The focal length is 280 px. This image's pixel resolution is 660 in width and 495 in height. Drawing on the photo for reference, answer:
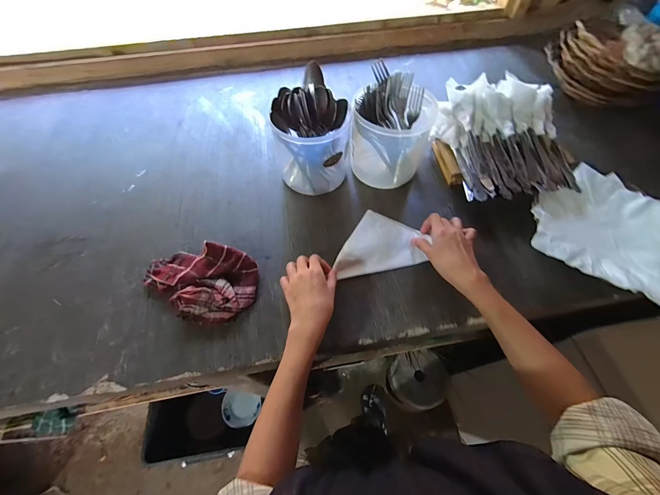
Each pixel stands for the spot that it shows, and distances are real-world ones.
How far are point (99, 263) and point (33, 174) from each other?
0.31m

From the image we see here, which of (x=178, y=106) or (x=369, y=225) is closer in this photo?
(x=369, y=225)

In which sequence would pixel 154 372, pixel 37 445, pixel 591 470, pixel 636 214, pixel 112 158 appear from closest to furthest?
pixel 591 470, pixel 154 372, pixel 636 214, pixel 112 158, pixel 37 445

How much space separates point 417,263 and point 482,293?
120mm

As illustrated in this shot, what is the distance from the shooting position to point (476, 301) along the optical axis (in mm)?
381

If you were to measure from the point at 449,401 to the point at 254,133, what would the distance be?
1229 millimetres

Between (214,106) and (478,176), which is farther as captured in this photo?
(214,106)

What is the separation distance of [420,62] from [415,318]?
74.7 cm

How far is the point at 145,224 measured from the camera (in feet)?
1.72

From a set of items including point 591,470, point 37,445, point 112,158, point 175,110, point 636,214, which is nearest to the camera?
point 591,470

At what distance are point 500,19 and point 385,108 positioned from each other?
24.88 inches

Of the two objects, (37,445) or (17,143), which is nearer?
(17,143)

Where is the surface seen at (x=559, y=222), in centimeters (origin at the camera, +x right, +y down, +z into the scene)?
(40.3, -4.3, 48.8)

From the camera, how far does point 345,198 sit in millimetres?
545

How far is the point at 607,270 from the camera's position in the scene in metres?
0.43

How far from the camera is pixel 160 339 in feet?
1.35

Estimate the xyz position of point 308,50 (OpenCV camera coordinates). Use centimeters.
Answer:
(-6.0, -54.3, 76.8)

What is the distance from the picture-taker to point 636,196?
0.50 m

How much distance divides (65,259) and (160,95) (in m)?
0.48

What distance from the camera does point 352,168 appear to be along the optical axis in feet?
1.90

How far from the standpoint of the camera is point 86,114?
2.264 ft

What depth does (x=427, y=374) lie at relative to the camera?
112.7 cm

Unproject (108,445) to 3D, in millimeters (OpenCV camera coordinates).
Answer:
(-894, 801, 1124)
